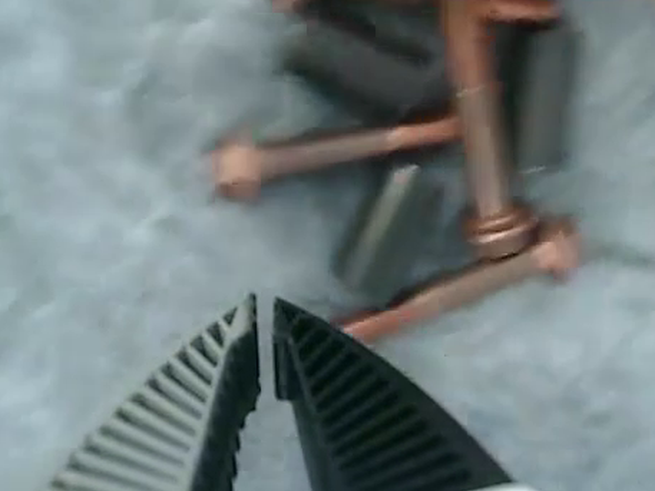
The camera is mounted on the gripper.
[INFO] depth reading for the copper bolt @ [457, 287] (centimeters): 16.0
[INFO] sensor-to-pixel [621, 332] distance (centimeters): 17.1
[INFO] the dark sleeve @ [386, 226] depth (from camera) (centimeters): 15.2
